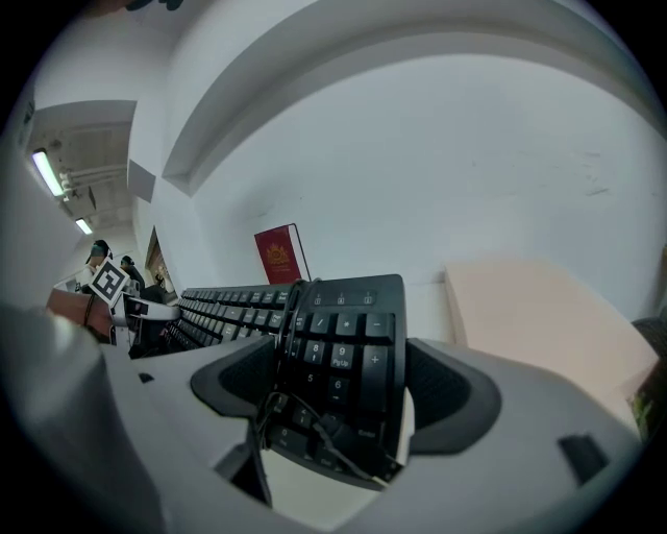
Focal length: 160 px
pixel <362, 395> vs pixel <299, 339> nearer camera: pixel <362, 395>
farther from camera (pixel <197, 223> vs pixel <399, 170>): pixel <197, 223>
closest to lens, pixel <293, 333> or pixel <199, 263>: pixel <293, 333>
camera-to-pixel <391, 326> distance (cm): 10
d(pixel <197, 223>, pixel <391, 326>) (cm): 103
